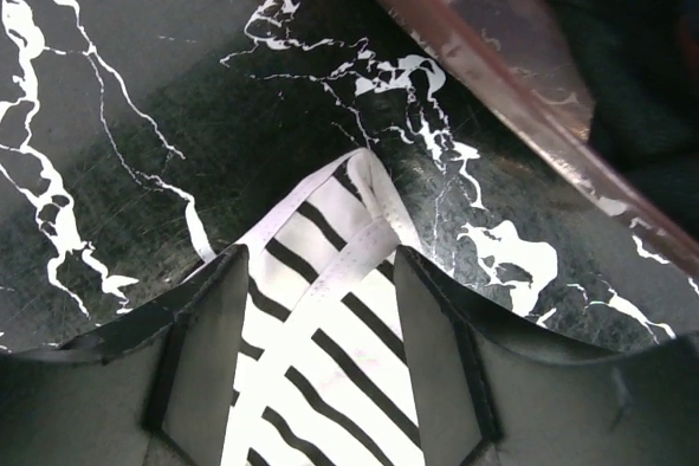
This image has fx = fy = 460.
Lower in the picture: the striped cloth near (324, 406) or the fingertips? the striped cloth near (324, 406)
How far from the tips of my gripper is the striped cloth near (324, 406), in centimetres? 6.7 centimetres
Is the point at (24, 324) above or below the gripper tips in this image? below
